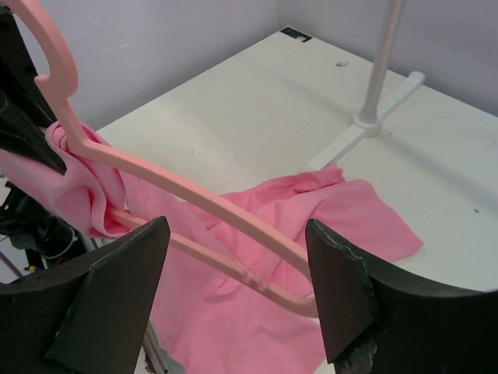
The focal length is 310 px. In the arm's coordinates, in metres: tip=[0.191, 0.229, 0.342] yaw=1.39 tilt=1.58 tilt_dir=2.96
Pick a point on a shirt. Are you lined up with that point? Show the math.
Shirt: at (342, 210)
Going straight down, the gripper lands at: (284, 362)
Offset right in the image ≈ 0.109 m
Offset up in the image ≈ 0.209 m
Image right, in the arm's axes = (cos(yaw), sin(yaw)) = (cos(1.39), sin(1.39)) = (0.180, 0.984)
Image up, in the arm's axes = (-sin(yaw), cos(yaw)) = (-0.984, 0.180)
Move = offset right × image right + offset up × image up = 0.109 × (0.180, 0.984) + 0.209 × (-0.984, 0.180) = (-0.186, 0.145) m
Target = tip + move = (0.191, 0.229) + (-0.186, 0.145) = (0.005, 0.374) m
Length of the move = √((-0.186)² + 0.145²) = 0.236 m
Lined up (within 0.02 m)? 0.236 ≥ 0.02, so no
